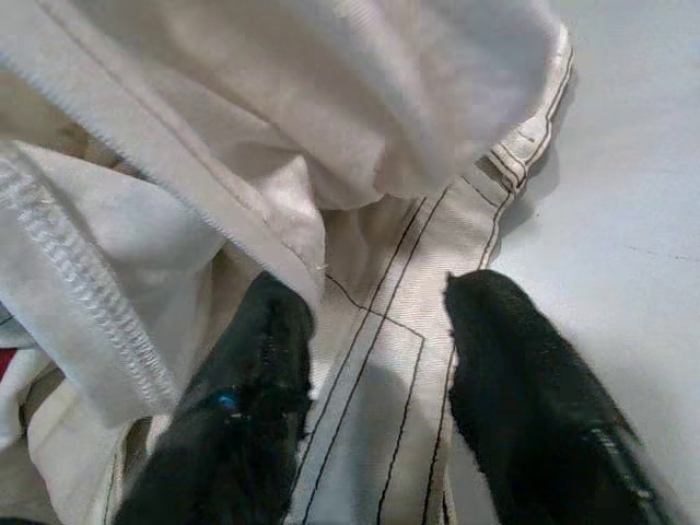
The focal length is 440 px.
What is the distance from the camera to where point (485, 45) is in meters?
0.101

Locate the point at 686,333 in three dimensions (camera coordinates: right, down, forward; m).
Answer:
(0.105, 0.022, 0.134)

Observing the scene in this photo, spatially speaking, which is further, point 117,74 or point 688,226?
point 688,226

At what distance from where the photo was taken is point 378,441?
11.6cm

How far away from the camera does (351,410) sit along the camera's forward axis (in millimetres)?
120

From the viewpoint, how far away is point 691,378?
0.408 ft

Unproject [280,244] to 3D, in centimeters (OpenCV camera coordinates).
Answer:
(-1.4, -0.4, 9.4)

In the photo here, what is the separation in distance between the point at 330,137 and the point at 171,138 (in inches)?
1.73

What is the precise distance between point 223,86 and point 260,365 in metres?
0.059

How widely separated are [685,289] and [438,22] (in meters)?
0.123

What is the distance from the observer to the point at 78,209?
0.081 metres

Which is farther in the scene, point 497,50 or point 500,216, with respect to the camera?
point 500,216

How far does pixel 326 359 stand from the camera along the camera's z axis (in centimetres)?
12.7

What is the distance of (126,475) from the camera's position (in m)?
0.154

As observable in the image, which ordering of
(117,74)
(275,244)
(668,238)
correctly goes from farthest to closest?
(668,238)
(275,244)
(117,74)

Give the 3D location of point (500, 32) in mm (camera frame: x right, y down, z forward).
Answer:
(35, -52, 99)

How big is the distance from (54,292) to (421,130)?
0.084m

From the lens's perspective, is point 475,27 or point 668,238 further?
point 668,238

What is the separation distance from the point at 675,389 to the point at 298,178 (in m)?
0.120

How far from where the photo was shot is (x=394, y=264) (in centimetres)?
15.4

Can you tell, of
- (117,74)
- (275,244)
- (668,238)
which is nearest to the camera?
(117,74)

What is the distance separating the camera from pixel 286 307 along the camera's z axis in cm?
8.0

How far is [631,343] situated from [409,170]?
9.0 cm
